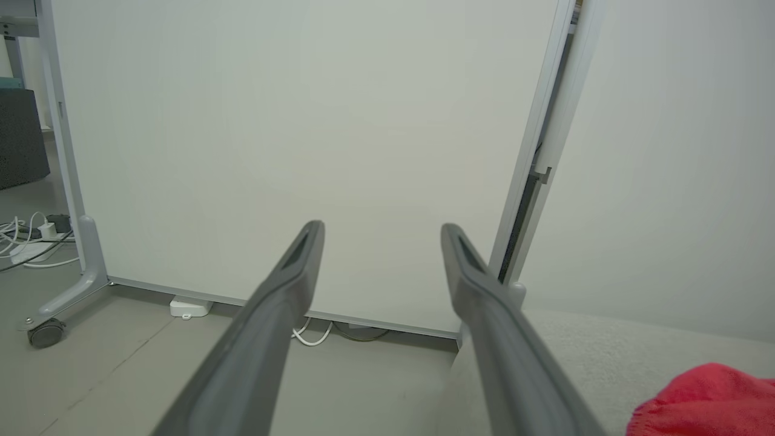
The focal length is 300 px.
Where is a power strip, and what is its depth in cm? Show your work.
Position in the image: (189, 306)
Endpoints: (169, 305), (208, 312)
Size in the image = √((208 − 169)² + (312 − 305)²) = 40 px
Physical size ≈ 10.0 cm
Distance from the camera = focal length × physical size / size in the image = 300 × 10.0 / 40 = 75.0 cm
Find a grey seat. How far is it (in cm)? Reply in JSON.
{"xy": [605, 358], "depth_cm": 30.1}
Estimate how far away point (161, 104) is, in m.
0.586
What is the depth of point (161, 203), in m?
0.664
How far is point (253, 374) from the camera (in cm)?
5.9
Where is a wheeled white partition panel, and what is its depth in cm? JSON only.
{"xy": [290, 152], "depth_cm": 59.7}
